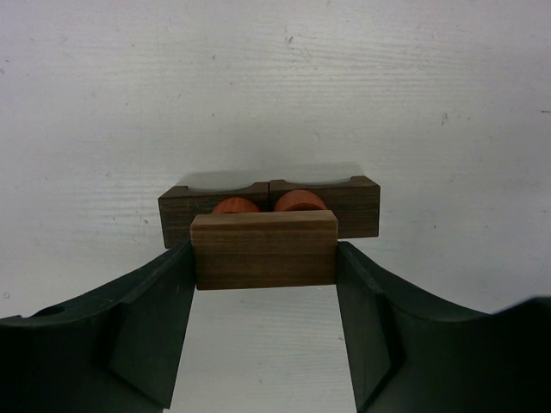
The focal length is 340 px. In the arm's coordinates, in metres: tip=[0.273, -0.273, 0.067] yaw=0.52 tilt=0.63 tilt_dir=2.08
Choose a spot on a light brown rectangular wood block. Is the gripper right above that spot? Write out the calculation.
Light brown rectangular wood block: at (261, 249)
Spot straight below the gripper: (262, 264)
Error right in the picture ≈ 0.000 m
Error up in the picture ≈ 0.009 m
Picture right, in the arm's axes = (cos(yaw), sin(yaw)) = (cos(0.52), sin(0.52)) = (0.868, 0.497)
Picture up, in the arm's axes = (-sin(yaw), cos(yaw)) = (-0.497, 0.868)
Move = error right × picture right + error up × picture up = 0.000 × (0.868, 0.497) + 0.009 × (-0.497, 0.868) = (-0.004, 0.008) m
Goal = tip + move = (0.273, -0.273) + (-0.004, 0.008) = (0.269, -0.265) m
Length of the move = √((-0.004)² + 0.008²) = 0.009 m
Lined up (within 0.02 m)? 0.009 < 0.02, so yes
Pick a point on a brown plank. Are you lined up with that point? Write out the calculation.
Brown plank: at (181, 204)
Spot straight below the gripper: (262, 264)
Error right in the picture ≈ -0.046 m
Error up in the picture ≈ 0.019 m
Picture right, in the arm's axes = (cos(yaw), sin(yaw)) = (cos(0.52), sin(0.52)) = (0.868, 0.497)
Picture up, in the arm's axes = (-sin(yaw), cos(yaw)) = (-0.497, 0.868)
Move = error right × picture right + error up × picture up = -0.046 × (0.868, 0.497) + 0.019 × (-0.497, 0.868) = (-0.049, -0.006) m
Goal = tip + move = (0.273, -0.273) + (-0.049, -0.006) = (0.224, -0.279) m
Length of the move = √((-0.049)² + (-0.006)²) = 0.049 m
Lined up (within 0.02 m)? 0.049 ≥ 0.02, so no
